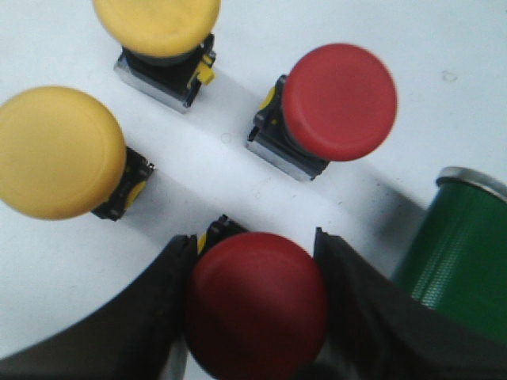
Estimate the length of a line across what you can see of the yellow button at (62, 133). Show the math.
True size ≈ 3.8 cm
Opposite edges: (62, 87), (62, 218)
Size in the image = 218 - 87 = 131 px
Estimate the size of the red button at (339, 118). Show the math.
True size ≈ 3.8 cm
Opposite edges: (339, 43), (339, 160)
Size in the image = 160 - 43 = 117 px
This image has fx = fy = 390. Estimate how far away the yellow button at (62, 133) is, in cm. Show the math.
Depth = focal length × true size / size in the image = 390 × 3.8 / 131 = 11.3 cm
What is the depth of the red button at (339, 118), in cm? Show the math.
Depth = focal length × true size / size in the image = 390 × 3.8 / 117 = 12.7 cm
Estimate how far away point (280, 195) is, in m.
0.20
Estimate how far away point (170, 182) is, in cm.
18.9
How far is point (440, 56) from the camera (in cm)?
21.8
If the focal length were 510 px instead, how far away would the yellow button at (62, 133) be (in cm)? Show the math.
Depth = focal length × true size / size in the image = 510 × 3.8 / 131 = 14.8 cm
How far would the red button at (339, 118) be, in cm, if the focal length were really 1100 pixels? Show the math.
Depth = focal length × true size / size in the image = 1100 × 3.8 / 117 = 35.7 cm
